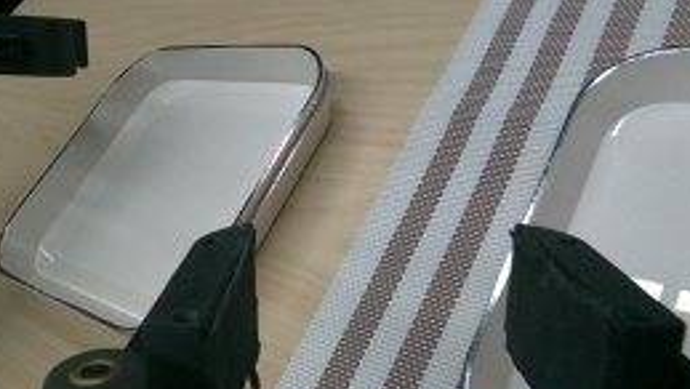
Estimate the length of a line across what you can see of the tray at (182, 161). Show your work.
Real size ~ 15.6 cm
Edge pixels: (77, 307), (274, 45)
Size in pixels = sqrt((274 - 77)**2 + (307 - 45)**2) = 328 px
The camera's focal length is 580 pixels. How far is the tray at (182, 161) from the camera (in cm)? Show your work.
Distance from the camera = focal length * real size / size in pixels = 580 * 15.6 / 328 = 27.6 cm
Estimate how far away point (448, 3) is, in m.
0.286
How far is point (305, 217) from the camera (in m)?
0.247
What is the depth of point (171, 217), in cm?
27.9
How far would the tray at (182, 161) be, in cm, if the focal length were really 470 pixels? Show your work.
Distance from the camera = focal length * real size / size in pixels = 470 * 15.6 / 328 = 22.4 cm
